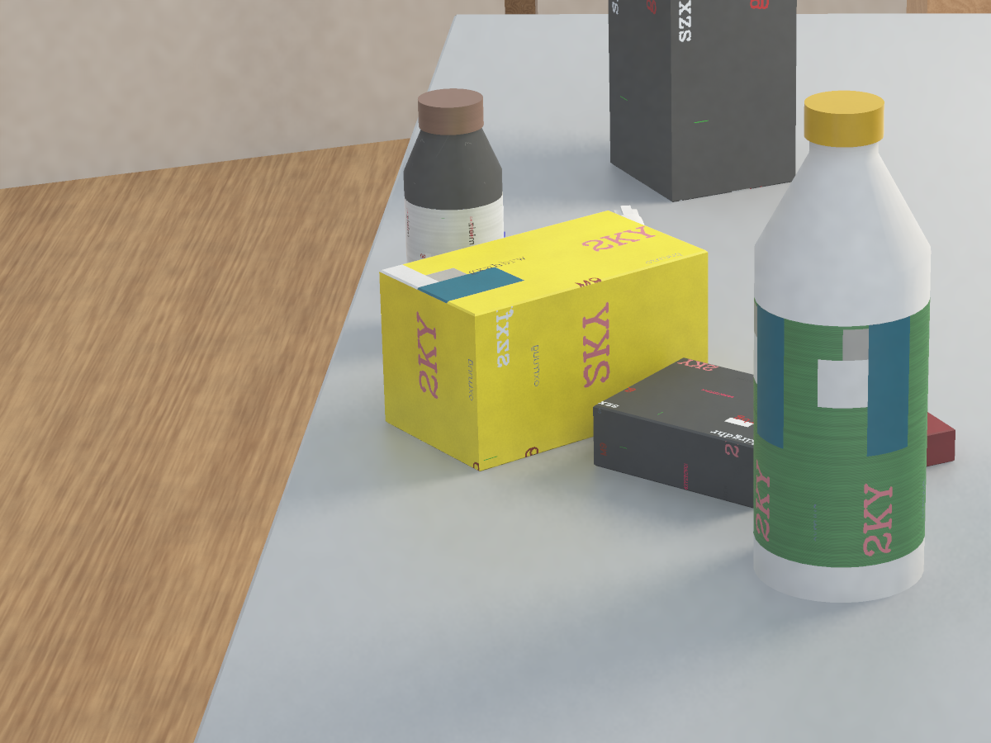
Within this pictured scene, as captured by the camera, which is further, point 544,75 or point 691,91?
point 544,75

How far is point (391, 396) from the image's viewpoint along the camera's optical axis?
1486 mm

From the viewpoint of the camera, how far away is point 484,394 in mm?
1431

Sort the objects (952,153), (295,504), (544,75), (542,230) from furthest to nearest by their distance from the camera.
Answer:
(544,75) → (952,153) → (542,230) → (295,504)

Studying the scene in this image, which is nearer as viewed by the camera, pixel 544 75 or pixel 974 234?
pixel 974 234

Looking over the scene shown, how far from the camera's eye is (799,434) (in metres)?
1.29

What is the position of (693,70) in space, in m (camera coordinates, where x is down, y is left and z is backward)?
(-0.154, -0.101, -1.743)

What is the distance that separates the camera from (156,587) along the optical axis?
3186 millimetres

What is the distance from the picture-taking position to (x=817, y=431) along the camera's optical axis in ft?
4.23

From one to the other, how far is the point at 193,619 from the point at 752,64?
1475 millimetres

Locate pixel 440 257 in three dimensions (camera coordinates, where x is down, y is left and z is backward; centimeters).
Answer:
(-4.9, 2.4, -148.1)

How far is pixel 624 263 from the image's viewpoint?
57.81 inches

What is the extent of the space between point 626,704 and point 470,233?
1.222 ft

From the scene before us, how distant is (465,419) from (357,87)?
3.00m

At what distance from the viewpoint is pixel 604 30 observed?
2068 mm

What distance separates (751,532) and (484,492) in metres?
0.12

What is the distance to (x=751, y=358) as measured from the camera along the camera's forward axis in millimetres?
1556

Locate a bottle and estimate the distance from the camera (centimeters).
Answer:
[841,369], 127.8 centimeters
